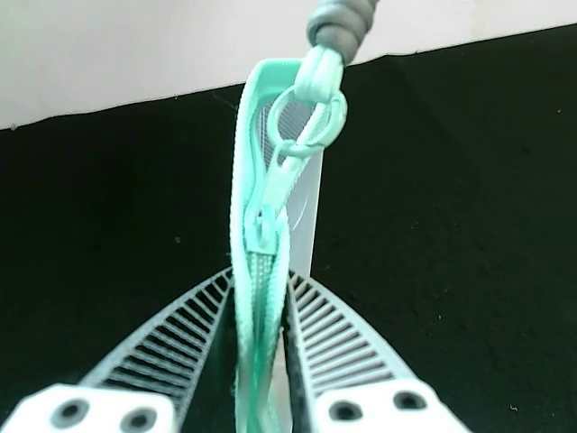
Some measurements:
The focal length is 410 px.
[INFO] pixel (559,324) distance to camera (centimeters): 31.0
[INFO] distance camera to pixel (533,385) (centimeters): 28.9
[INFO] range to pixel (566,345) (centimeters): 30.2
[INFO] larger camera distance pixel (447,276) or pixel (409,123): pixel (409,123)
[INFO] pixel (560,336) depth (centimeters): 30.5
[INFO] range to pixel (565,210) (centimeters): 36.0
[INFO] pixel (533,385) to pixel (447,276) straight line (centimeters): 9.4
